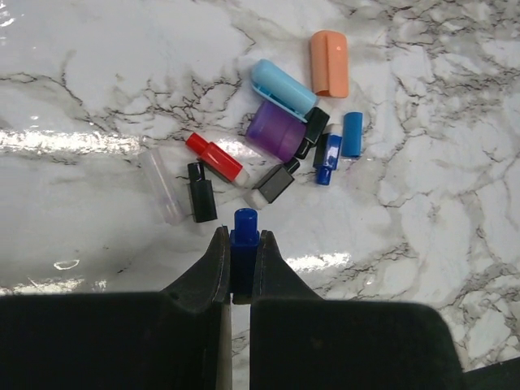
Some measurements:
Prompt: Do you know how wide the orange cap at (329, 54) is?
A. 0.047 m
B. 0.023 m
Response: B. 0.023 m

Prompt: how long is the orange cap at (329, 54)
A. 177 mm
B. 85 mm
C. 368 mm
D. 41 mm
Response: D. 41 mm

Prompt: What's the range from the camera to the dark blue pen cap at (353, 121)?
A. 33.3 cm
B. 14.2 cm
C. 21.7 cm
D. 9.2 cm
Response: C. 21.7 cm

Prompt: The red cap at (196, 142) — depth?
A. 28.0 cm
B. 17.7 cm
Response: B. 17.7 cm

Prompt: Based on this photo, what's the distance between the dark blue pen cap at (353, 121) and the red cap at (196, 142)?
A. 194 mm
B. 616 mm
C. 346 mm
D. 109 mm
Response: D. 109 mm

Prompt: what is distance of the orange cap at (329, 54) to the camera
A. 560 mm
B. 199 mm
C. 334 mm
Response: B. 199 mm

